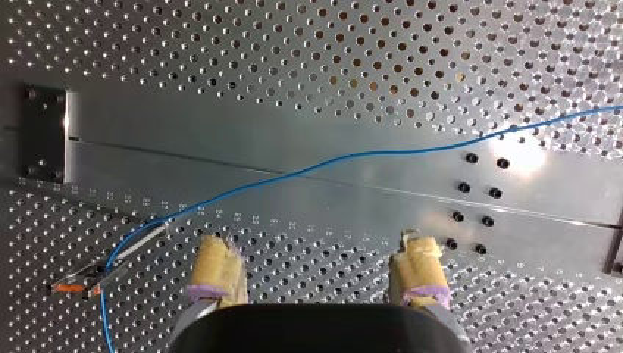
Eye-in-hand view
If I'm looking through this camera, how far away is the perforated table @ (368, 44)? Round it.
approximately 43 centimetres

Distance, the perforated table @ (368, 44) to the point at (177, 293)? Round it.
approximately 33 centimetres

Which of the point at (177, 293) and the point at (359, 47) is at the front, depth-wise?
the point at (359, 47)

What's the z-distance of the point at (281, 246) from the camera? Round it.
approximately 47 centimetres

Guess how far the point at (93, 184) is from the lens. Round it.
approximately 48 centimetres

